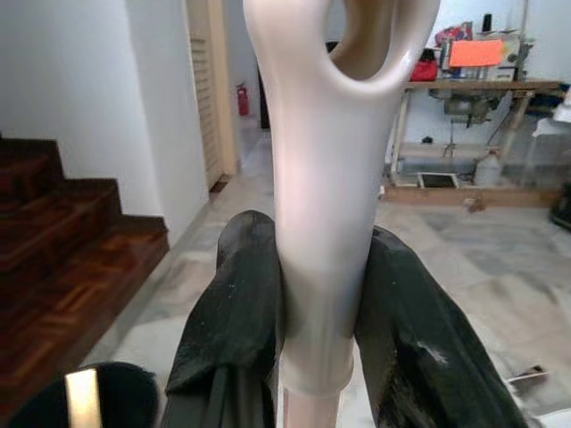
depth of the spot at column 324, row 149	6.3 cm
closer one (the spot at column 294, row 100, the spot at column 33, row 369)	the spot at column 294, row 100
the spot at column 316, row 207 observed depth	6.9 cm
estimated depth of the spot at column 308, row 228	7.1 cm
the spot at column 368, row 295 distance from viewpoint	7.5 cm
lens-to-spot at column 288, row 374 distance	10.3 cm
